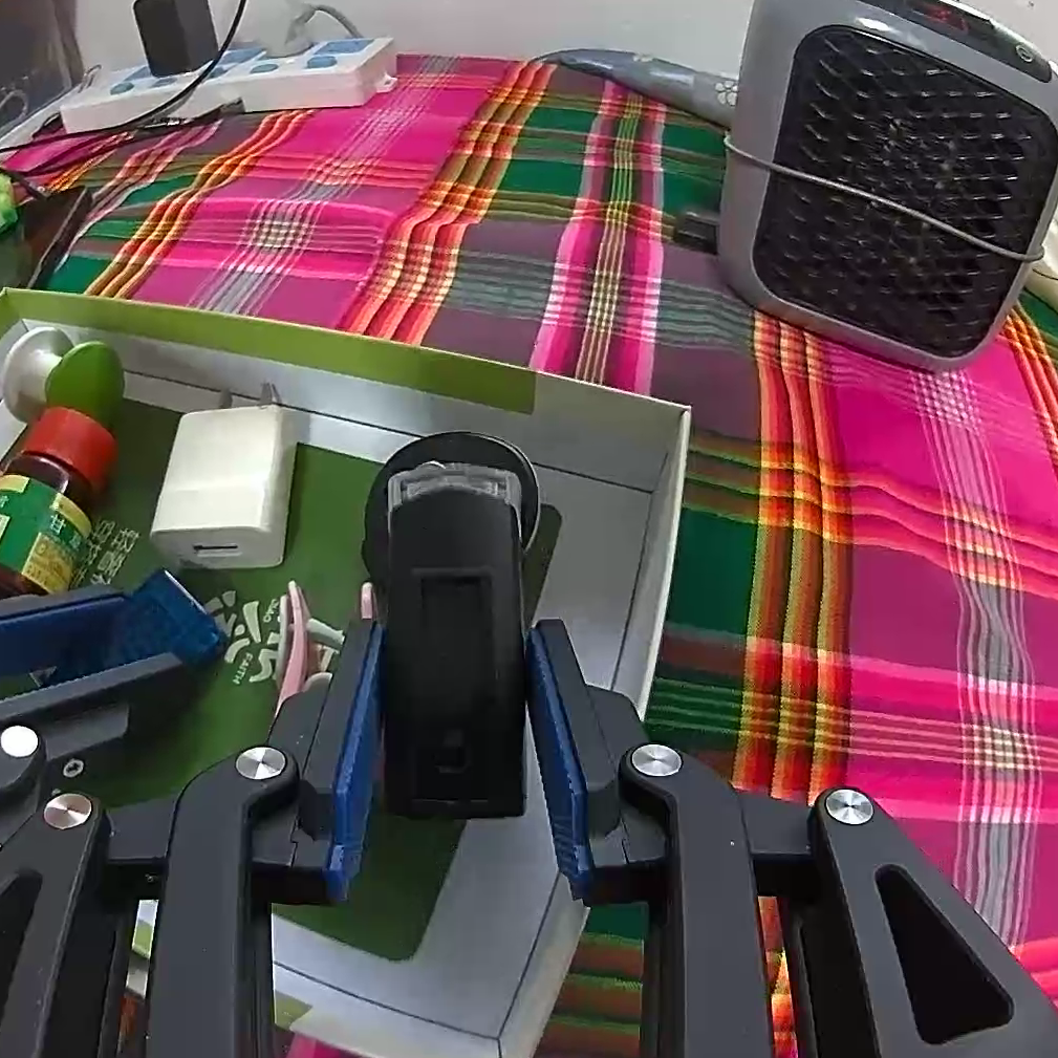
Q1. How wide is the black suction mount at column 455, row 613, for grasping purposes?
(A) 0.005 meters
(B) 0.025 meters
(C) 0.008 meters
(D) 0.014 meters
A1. B

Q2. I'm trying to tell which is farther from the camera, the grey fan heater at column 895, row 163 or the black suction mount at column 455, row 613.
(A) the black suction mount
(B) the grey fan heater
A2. B

